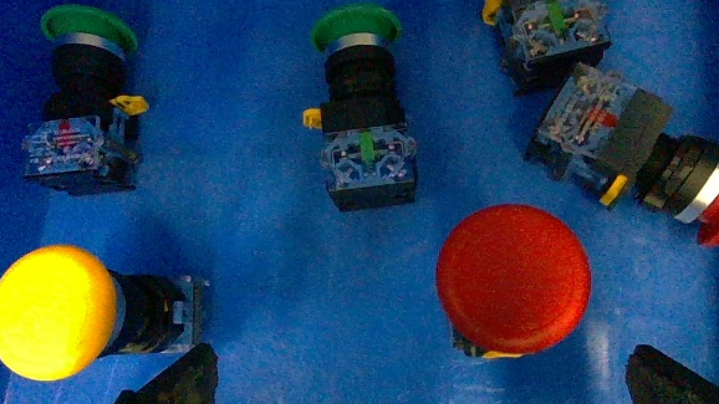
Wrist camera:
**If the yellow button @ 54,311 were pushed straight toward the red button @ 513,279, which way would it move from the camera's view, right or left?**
right

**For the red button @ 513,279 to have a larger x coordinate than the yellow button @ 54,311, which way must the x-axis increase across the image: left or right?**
right

